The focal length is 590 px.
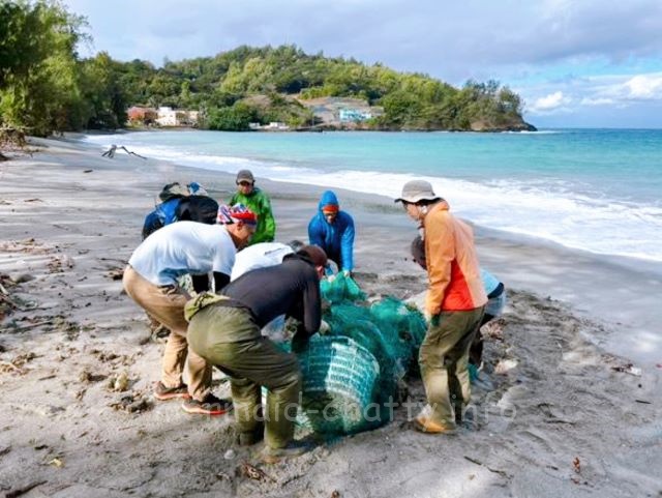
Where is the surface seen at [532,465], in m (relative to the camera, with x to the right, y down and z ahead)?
(1.30, 1.39, 3.80)

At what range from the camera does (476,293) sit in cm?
406

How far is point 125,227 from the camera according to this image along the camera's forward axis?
10828mm

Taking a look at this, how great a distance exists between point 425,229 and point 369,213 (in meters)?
10.5

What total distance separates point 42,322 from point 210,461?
2.95 m

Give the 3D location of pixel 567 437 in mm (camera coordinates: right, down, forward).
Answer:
(1687, 1344, 4211)

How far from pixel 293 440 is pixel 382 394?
803 millimetres

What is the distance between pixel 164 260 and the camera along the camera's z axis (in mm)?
4039

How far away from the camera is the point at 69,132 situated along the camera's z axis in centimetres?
6256

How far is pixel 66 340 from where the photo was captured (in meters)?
5.45

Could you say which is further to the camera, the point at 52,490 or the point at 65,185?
the point at 65,185

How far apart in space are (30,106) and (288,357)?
106 feet

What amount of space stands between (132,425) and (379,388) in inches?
69.8

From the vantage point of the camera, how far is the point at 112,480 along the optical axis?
352cm

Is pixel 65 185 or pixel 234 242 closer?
pixel 234 242

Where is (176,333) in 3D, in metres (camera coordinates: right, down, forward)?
(-1.19, 0.65, 4.53)

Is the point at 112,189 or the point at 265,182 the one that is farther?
the point at 265,182

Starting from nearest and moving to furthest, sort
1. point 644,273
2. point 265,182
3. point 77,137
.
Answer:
1. point 644,273
2. point 265,182
3. point 77,137

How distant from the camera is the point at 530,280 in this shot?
862 centimetres

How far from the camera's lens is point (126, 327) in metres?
5.89

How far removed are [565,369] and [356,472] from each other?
107 inches

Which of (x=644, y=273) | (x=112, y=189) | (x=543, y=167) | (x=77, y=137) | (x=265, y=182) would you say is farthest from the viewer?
(x=77, y=137)

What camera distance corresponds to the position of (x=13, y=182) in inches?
638
